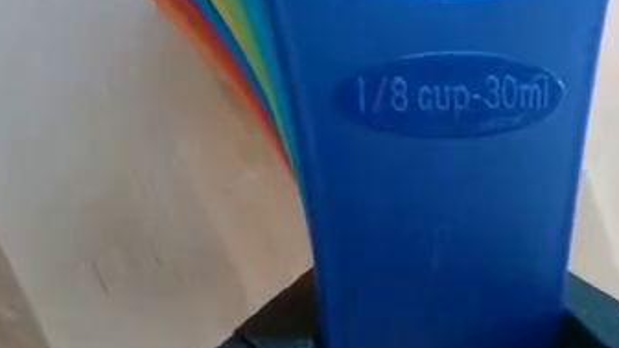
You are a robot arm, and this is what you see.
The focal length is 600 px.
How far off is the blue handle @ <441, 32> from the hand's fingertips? The distance separating the blue handle @ <441, 32> from the fingertips is 5.7 cm.
